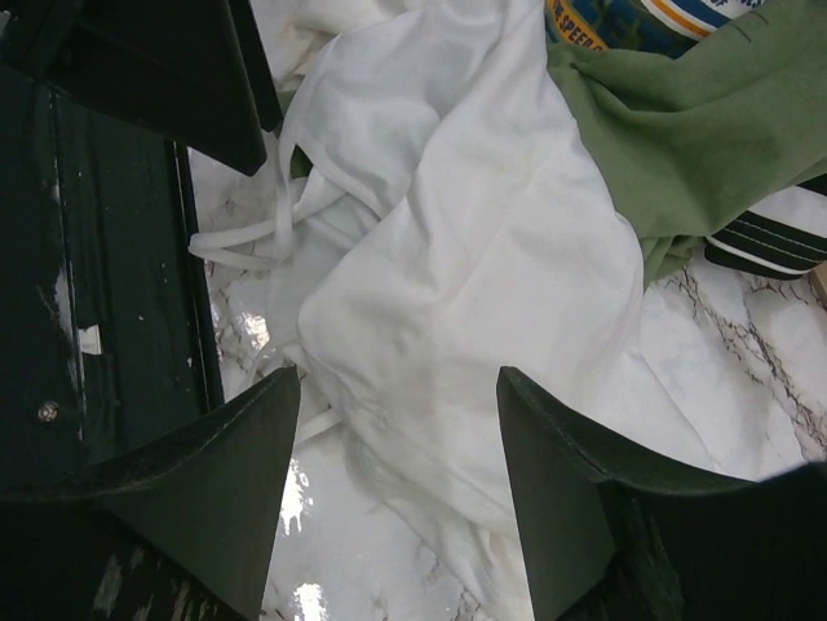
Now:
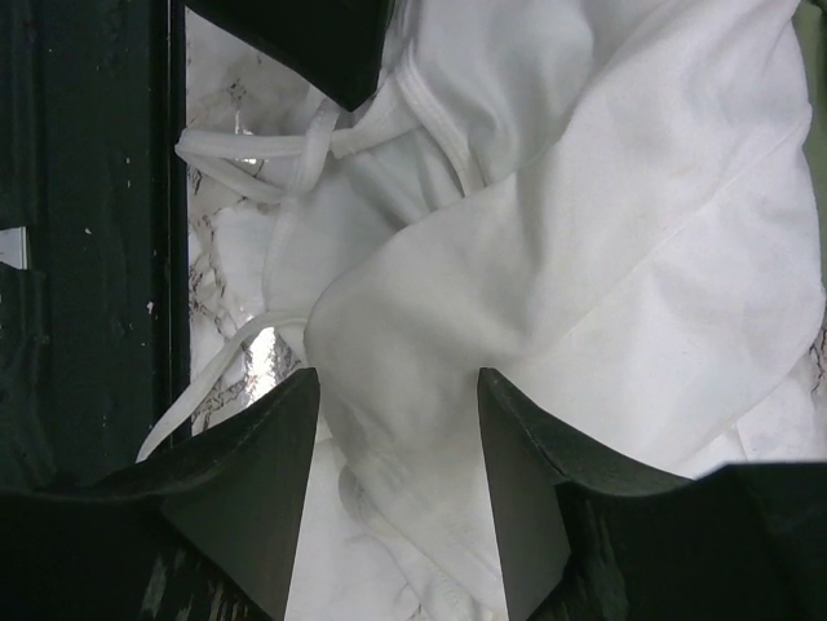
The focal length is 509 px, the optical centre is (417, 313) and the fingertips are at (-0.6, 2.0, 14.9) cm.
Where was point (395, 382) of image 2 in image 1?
[361, 341]
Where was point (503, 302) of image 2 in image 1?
[416, 271]
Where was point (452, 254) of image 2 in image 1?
[380, 253]
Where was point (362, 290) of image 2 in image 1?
[327, 288]
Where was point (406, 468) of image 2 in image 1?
[386, 411]
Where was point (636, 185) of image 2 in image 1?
[478, 182]
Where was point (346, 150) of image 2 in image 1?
[300, 217]
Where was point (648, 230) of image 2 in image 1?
[496, 208]
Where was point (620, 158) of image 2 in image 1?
[462, 169]
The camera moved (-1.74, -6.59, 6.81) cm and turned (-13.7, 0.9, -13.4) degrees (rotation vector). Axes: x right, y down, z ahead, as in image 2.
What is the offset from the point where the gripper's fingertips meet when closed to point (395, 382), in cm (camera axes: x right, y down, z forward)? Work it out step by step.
Match in image 1: (361, 341)
Lens distortion: small
Without the rotation = (361, 341) rotated by (13.7, -0.9, 13.4) degrees = (361, 204)
Shift in y = 204 - 382 = -178 px
Pixels from centre = 204 - 313 = -109 px
Depth = (focal length * move down - pixels from centre * move ahead) / shift = (509 * (-6.59) - (-109) * 6.81) / (-178) = (-3354.31 - (-742.29)) / (-178) = -2612.02 / (-178) = 14.7 cm
Right of the camera = (x - centre x) * depth / focal length = (395 - 417) * 14.7 / 509 = -0.6 cm
Down from the camera = (y - centre y) * depth / focal length = (382 - 313) * 14.7 / 509 = 2.0 cm
Offset = (right, down, depth) - fingertips = (-0.6, 2.0, 14.7) - (-0.6, 2.0, 14.9) = (0.0, 0.0, -0.2) cm
Would the fingertips close on that exact spot? yes
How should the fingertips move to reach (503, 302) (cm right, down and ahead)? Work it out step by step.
Match in image 1: (416, 271)
Lens distortion: small
Without the rotation = (416, 271) rotated by (13.7, -0.9, 13.4) degrees = (433, 145)
Shift in y = 145 - 302 = -157 px
Pixels from centre = 145 - 313 = -168 px
Depth = (focal length * move down - pixels from centre * move ahead) / shift = (509 * (-6.59) - (-168) * 6.81) / (-157) = (-3354.31 - (-1144.08)) / (-157) = -2210.23 / (-157) = 14.1 cm
Right of the camera = (x - centre x) * depth / focal length = (503 - 417) * 14.1 / 509 = 2.4 cm
Down from the camera = (y - centre y) * depth / focal length = (302 - 313) * 14.1 / 509 = -0.3 cm
Offset = (right, down, depth) - fingertips = (2.4, -0.3, 14.1) - (-0.6, 2.0, 14.9) = (3.0, -2.3, -0.8) cm
Would the fingertips close on that exact spot? no
